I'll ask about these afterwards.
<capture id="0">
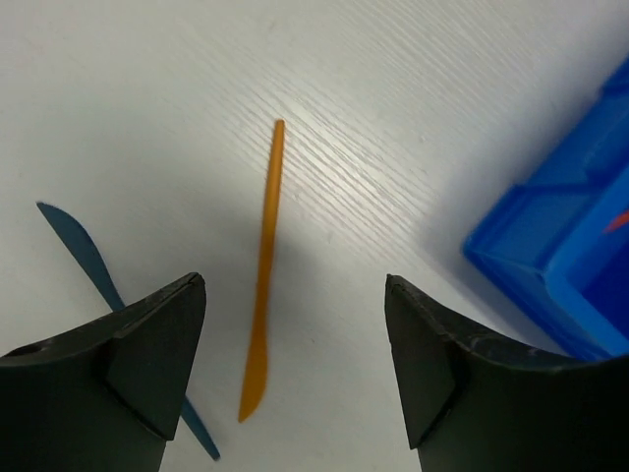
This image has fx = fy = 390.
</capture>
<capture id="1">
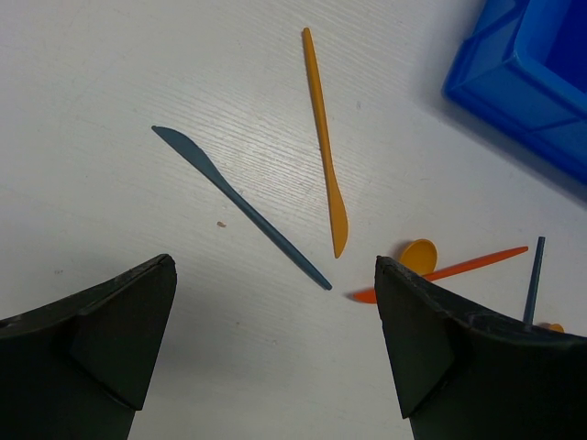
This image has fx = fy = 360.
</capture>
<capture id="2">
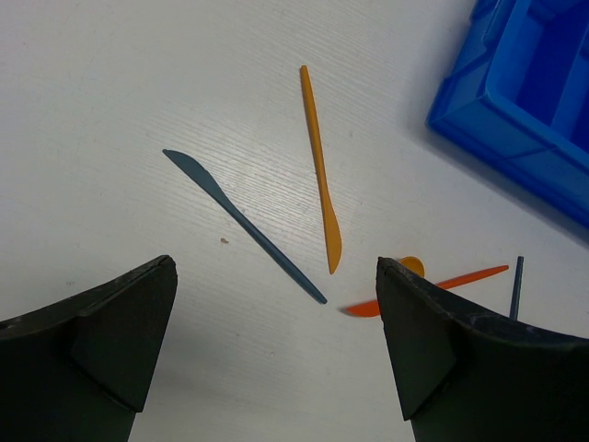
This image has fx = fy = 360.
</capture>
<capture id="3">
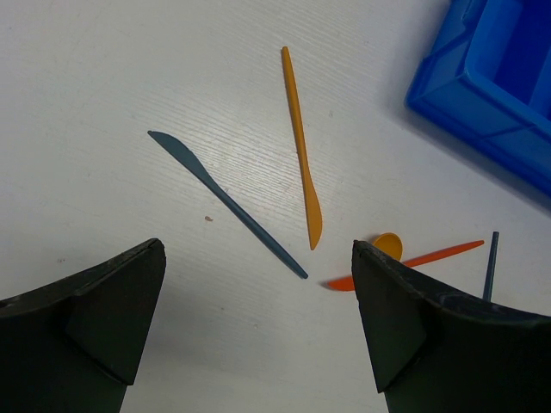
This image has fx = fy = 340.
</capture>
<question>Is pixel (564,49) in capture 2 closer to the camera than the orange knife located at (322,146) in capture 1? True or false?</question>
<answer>False</answer>
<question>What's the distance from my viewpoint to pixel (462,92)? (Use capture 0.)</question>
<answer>23.2 centimeters</answer>
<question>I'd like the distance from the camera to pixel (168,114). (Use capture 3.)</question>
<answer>28.9 centimeters</answer>
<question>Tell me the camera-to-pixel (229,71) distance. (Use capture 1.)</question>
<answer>28.1 centimeters</answer>
